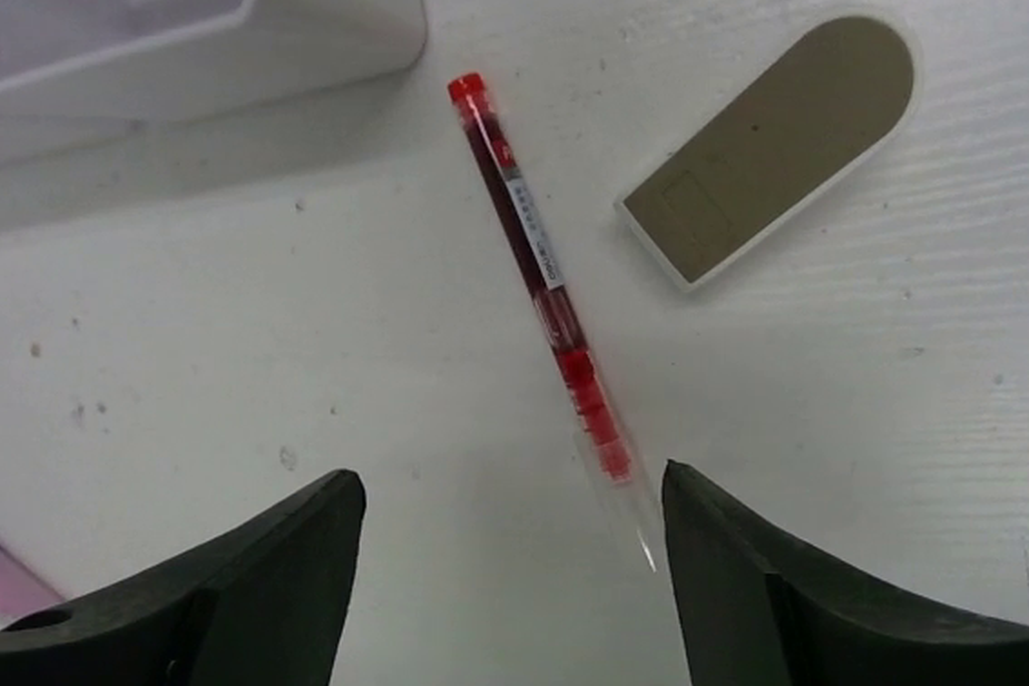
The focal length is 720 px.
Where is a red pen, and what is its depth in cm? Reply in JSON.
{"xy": [616, 458], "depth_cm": 20.4}
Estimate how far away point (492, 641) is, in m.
0.24
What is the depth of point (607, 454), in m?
0.20
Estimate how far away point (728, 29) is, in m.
0.17
